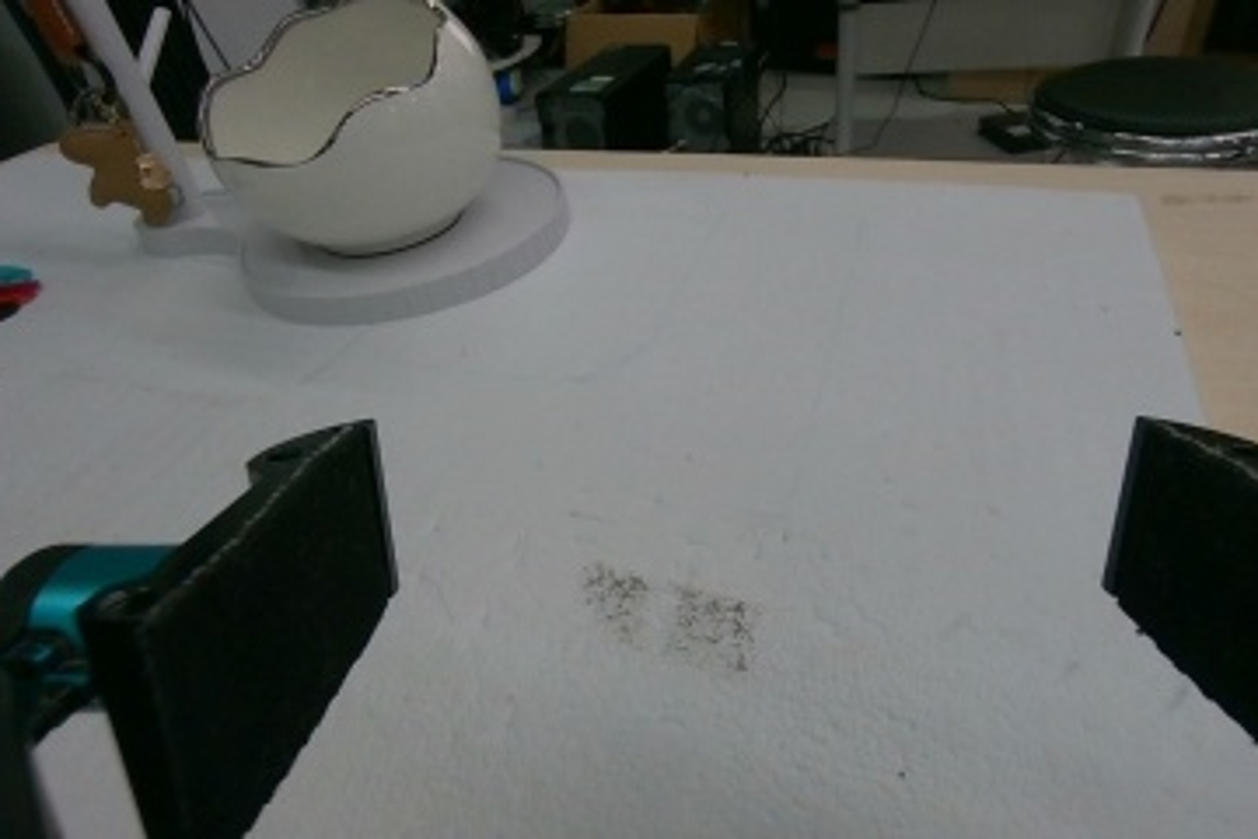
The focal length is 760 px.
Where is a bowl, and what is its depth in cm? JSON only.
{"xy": [354, 120], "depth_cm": 30.2}
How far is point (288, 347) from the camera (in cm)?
33.1
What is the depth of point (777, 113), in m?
2.261
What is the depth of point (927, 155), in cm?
203.0
